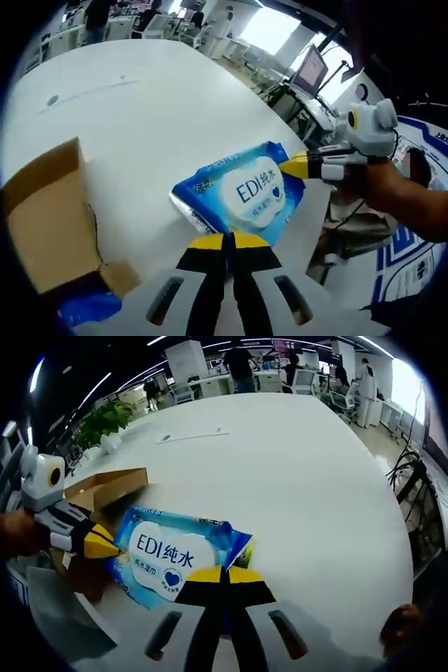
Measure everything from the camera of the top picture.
Input: distance camera the monitor at [311, 70]
(in cm)
Output: approx. 51.9 cm
Input: Which of pixel [277, 265] and pixel [329, 210] is at the front, depth-wise?
Output: pixel [277, 265]
Input: What distance separates pixel [149, 188] from the camera? (in cm)
Output: approx. 17.4 cm
Input: How far is pixel [291, 244] located from the monitor at [311, 70]? (in cm)
Output: approx. 73.2 cm
Input: How far from the camera would you say pixel [291, 244] is? (in cm)
Output: approx. 22.9 cm
